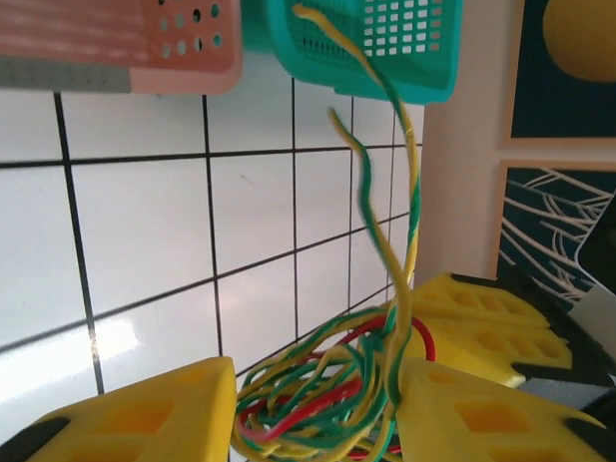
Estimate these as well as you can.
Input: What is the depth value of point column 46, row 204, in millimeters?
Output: ~224mm
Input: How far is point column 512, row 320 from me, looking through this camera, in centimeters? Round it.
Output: ~14cm
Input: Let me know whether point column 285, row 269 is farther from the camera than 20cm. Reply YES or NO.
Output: YES
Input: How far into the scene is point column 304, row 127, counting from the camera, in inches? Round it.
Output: ~15in
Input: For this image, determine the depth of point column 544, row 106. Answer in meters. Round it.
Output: ~0.54m
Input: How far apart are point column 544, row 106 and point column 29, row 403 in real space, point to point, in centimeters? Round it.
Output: ~64cm
